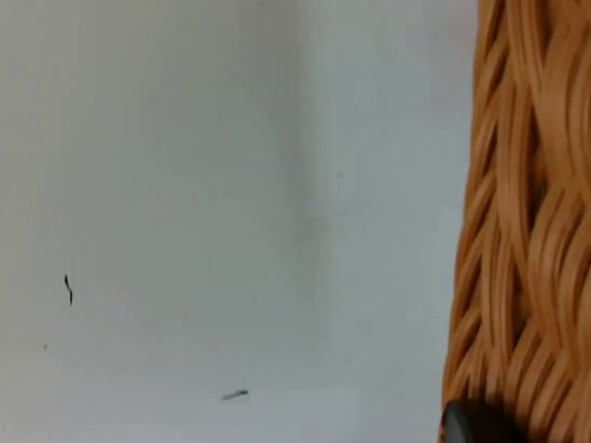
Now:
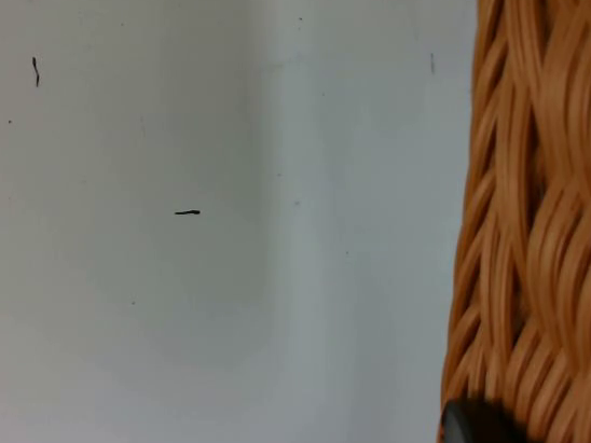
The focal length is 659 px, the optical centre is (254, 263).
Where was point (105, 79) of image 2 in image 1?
[140, 280]
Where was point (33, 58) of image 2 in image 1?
[65, 276]
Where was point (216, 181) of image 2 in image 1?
[263, 360]
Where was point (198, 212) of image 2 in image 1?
[247, 392]
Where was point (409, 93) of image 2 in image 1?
[457, 225]
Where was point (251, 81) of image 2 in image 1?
[294, 248]
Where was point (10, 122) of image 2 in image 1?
[42, 347]
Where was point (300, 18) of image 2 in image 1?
[340, 172]
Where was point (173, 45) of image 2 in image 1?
[209, 229]
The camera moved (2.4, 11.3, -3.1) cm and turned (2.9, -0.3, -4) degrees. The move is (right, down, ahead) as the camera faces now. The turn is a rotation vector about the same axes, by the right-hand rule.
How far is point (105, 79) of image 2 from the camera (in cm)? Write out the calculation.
Same point in image 1: (140, 280)
Lens distortion: small
Without the rotation = (140, 280) rotated by (-2.9, 0.3, 4) degrees = (141, 305)
Parallax in y = 305 - 79 = 226 px
Pixels from centre = 305 - 263 = 42 px
Depth = (focal length * move down - pixels from centre * move ahead) / parallax = (659 * 11.3 - 42 * (-3.1)) / 226 = (7446.7 - (-130.2)) / 226 = 7576.9 / 226 = 33.5 cm
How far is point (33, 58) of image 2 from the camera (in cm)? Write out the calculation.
Same point in image 1: (65, 276)
Lens distortion: small
Without the rotation = (65, 276) rotated by (-2.9, 0.3, 4) degrees = (67, 296)
Parallax in y = 296 - 58 = 238 px
Pixels from centre = 296 - 263 = 33 px
Depth = (focal length * move down - pixels from centre * move ahead) / parallax = (659 * 11.3 - 33 * (-3.1)) / 238 = (7446.7 - (-102.3)) / 238 = 7549 / 238 = 31.7 cm
